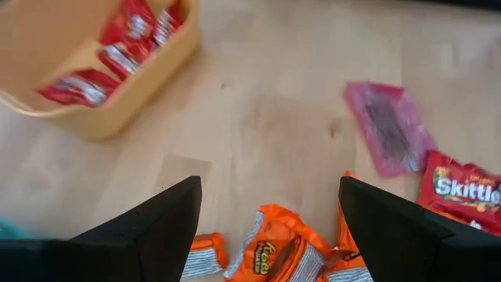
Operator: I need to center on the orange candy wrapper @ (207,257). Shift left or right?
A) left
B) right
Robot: A) left
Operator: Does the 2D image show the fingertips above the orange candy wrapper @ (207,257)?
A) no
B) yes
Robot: B) yes
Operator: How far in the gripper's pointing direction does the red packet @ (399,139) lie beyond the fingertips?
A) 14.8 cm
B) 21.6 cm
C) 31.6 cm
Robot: A) 14.8 cm
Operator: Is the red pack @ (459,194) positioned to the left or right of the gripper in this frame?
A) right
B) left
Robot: A) right
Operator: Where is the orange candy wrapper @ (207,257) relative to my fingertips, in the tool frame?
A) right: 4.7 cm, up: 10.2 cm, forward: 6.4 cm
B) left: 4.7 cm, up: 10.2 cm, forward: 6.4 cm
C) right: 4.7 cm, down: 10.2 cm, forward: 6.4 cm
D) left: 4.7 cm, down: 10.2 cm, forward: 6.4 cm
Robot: D) left: 4.7 cm, down: 10.2 cm, forward: 6.4 cm
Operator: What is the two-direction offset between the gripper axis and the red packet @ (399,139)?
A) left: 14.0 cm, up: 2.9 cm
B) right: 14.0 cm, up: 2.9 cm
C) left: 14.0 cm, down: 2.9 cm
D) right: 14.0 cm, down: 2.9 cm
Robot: D) right: 14.0 cm, down: 2.9 cm
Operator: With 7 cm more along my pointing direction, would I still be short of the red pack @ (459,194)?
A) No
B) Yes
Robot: B) Yes
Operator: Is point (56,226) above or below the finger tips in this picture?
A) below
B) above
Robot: A) below
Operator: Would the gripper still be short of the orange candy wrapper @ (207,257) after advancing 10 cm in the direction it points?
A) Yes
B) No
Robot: B) No
